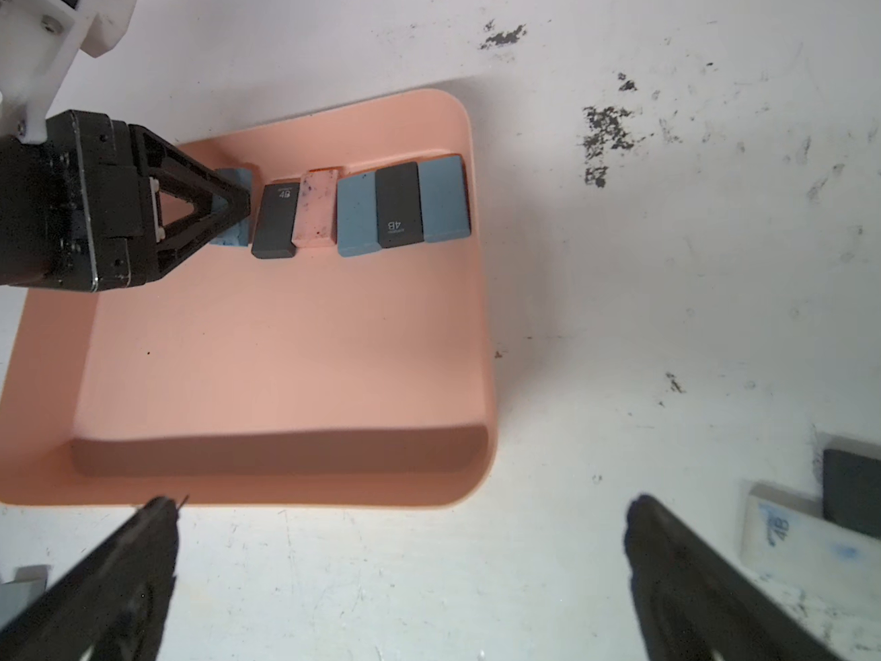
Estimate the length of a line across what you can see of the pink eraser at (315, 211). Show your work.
Real size ≈ 4.7 cm
Opposite edges: (313, 247), (318, 170)
Size in the image = √((318 − 313)² + (247 − 170)²) = 77 px
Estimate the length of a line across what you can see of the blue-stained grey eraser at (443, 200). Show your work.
Real size ≈ 4.6 cm
Opposite edges: (439, 158), (448, 239)
Size in the image = √((448 − 439)² + (239 − 158)²) = 81 px
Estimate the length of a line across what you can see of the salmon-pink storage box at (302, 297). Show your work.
Real size ≈ 27.1 cm
Opposite edges: (27, 297), (485, 297)
Size in the image = 485 − 27 = 458 px
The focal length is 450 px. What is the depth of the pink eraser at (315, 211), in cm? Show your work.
Distance = focal length × real size / size in the image = 450 × 4.7 / 77 = 27.5 cm
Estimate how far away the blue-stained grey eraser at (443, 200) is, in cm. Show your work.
Distance = focal length × real size / size in the image = 450 × 4.6 / 81 = 25.6 cm
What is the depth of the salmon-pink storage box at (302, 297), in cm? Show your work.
Distance = focal length × real size / size in the image = 450 × 27.1 / 458 = 26.6 cm
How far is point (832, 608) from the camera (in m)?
0.17
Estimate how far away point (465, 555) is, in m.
0.20
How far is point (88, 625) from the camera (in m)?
0.07
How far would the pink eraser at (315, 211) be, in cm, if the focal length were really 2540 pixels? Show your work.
Distance = focal length × real size / size in the image = 2540 × 4.7 / 77 = 155.0 cm
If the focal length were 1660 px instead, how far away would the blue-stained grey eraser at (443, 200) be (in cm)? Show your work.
Distance = focal length × real size / size in the image = 1660 × 4.6 / 81 = 94.3 cm
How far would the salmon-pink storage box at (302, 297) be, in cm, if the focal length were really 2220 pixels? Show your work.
Distance = focal length × real size / size in the image = 2220 × 27.1 / 458 = 131.4 cm
